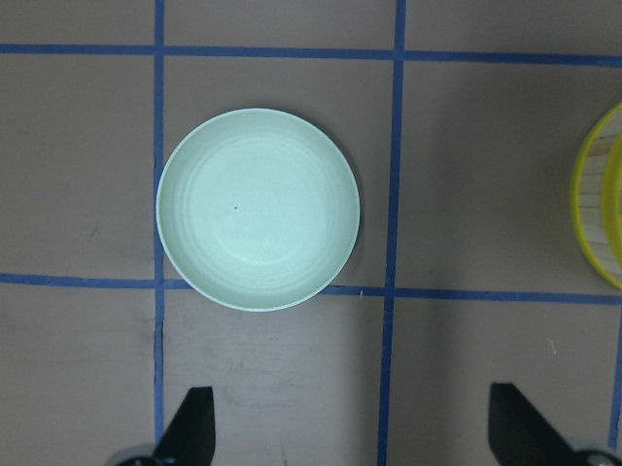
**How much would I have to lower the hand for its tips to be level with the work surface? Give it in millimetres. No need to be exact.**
307 mm

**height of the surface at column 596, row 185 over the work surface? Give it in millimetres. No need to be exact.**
43 mm

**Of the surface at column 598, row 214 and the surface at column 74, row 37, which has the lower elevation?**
the surface at column 74, row 37

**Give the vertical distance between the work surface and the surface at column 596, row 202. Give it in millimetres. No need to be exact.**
45 mm

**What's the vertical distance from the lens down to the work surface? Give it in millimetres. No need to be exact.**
462 mm

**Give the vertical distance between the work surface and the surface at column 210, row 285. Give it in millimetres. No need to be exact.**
16 mm

